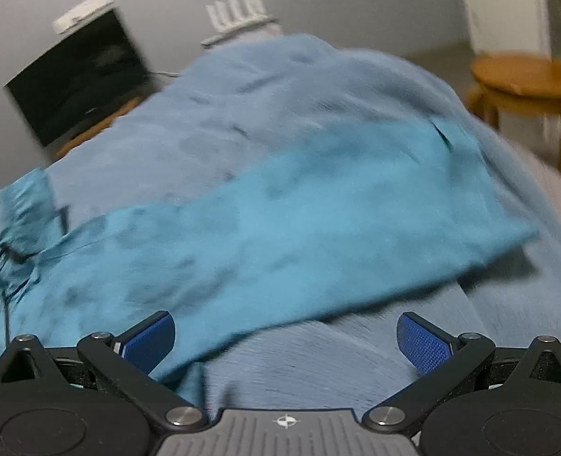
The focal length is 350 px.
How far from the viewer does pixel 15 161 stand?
1.922 metres

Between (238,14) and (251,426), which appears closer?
(251,426)

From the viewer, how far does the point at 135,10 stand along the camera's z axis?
5.496 ft

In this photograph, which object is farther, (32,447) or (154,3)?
(154,3)

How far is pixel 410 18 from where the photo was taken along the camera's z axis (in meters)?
2.028

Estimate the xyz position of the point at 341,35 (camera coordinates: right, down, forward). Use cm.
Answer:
(39.6, -127.8, 201.9)

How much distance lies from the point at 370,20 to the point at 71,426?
98.79 inches

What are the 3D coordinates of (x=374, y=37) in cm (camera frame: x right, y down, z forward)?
(63.8, -130.9, 206.8)

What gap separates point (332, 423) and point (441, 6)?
284.9cm

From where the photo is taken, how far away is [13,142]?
1.857 metres

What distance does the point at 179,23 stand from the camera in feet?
5.860

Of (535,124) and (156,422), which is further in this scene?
(535,124)

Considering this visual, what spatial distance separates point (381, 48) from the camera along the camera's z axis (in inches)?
83.59

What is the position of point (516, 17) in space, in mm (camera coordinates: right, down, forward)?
(1576, -1416, 1599)

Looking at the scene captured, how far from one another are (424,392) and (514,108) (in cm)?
104.3

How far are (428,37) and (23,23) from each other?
2.839 metres

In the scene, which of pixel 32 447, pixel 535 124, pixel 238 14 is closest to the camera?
pixel 32 447

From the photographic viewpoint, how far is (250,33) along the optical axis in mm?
1903

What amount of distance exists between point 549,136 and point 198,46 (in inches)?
80.01

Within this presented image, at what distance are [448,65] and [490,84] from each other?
1705mm

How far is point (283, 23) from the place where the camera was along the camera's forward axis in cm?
191.4

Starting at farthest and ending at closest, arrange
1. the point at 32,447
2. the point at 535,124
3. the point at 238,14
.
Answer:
the point at 238,14 → the point at 535,124 → the point at 32,447

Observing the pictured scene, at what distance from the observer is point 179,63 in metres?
1.923
